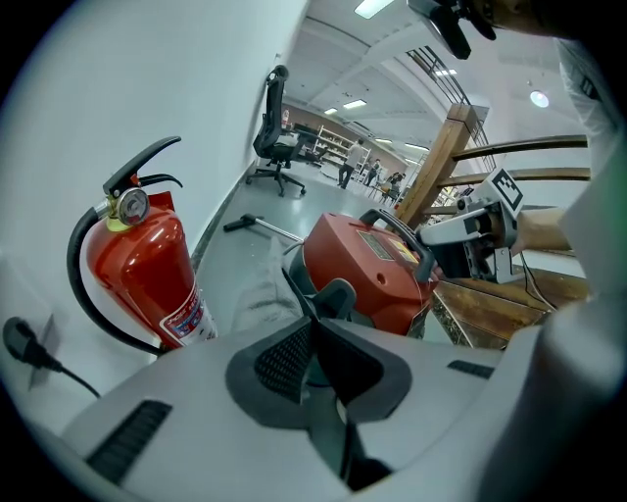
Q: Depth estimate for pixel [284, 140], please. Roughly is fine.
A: 1.12 m
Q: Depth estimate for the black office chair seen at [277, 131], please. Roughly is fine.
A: 1.03 m
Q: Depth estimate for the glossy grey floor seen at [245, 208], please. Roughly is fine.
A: 0.96 m
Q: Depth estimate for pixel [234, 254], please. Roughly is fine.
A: 0.62 m
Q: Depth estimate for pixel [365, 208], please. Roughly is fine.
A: 2.33 m
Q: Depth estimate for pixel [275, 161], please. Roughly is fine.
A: 1.36 m
